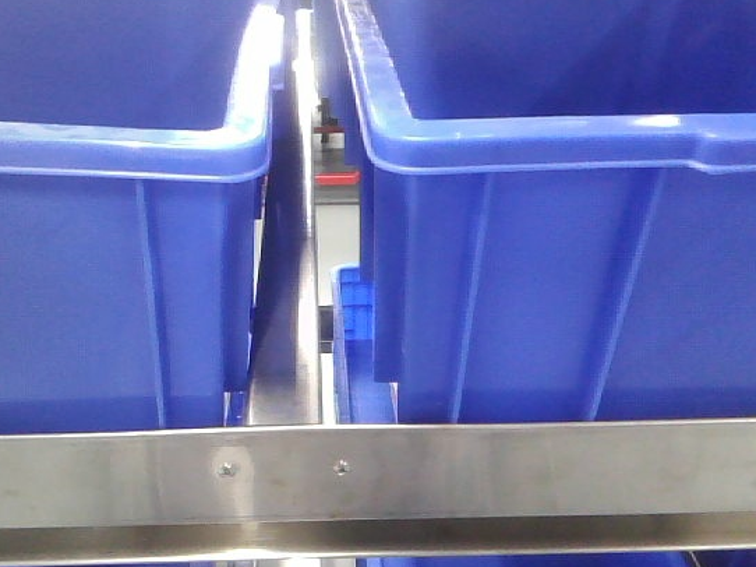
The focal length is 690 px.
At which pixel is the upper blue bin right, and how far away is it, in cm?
(567, 161), 25.5 cm
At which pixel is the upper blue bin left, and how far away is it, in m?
(73, 155), 0.250 m
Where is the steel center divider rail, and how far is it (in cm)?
(285, 387), 35.8 cm
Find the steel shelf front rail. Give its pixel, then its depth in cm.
(261, 495), 35.5 cm
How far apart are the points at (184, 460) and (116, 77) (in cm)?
36.5
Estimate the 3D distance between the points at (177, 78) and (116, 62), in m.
0.05
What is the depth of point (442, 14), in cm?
67.2
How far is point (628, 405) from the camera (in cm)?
34.5
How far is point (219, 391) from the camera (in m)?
0.34
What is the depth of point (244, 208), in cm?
31.4
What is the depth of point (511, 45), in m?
0.69
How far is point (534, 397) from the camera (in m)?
0.34
